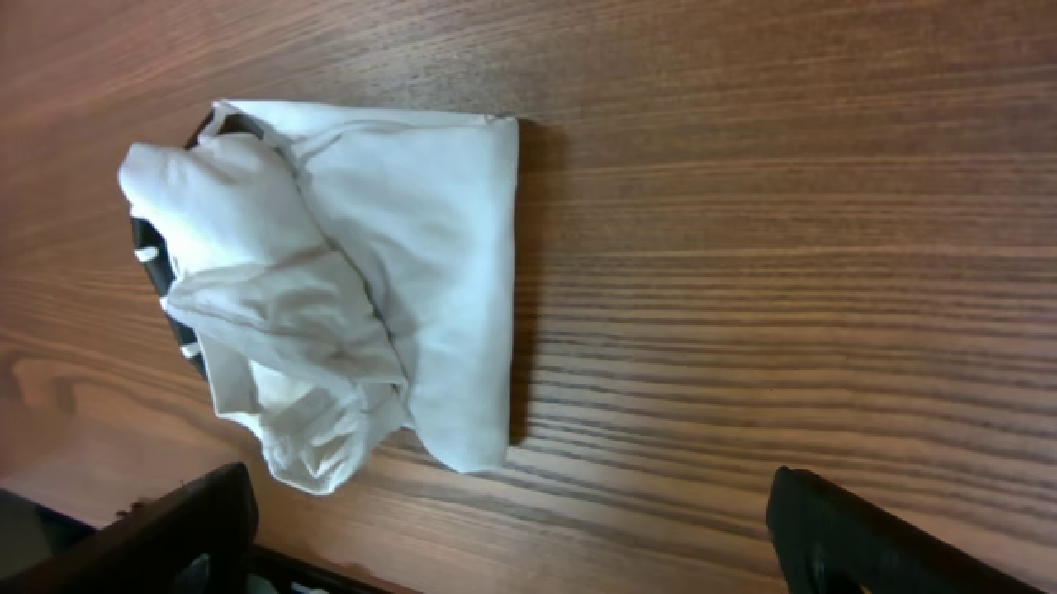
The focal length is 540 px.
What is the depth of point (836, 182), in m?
0.19
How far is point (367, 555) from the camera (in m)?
0.37
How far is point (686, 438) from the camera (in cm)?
23.8
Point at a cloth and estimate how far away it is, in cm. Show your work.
Location: (332, 221)
Edge pixels: (309, 490), (319, 104)
Size in the image = sqrt((319 - 309)^2 + (490 - 104)^2) = 386 px
Real size: about 18.8 cm
Depth = focal length * real size / size in the image = 540 * 18.8 / 386 = 26.3 cm
